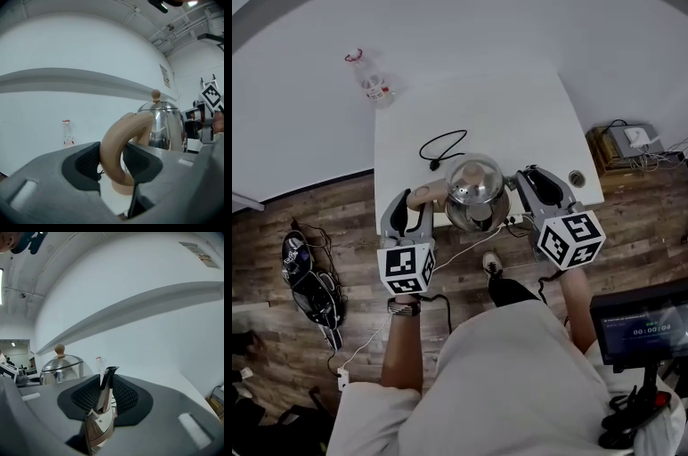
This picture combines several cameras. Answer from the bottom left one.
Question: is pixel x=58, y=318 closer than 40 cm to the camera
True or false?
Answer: false

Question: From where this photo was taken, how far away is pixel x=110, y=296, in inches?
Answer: The depth is 21.0 in.

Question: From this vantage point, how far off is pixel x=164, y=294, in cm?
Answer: Estimated at 46.7 cm.

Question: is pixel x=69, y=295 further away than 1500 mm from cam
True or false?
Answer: false

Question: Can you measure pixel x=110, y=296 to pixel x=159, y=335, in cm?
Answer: About 55.8 cm, straight-line.

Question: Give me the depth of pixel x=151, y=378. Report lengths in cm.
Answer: 58.3 cm from the camera.

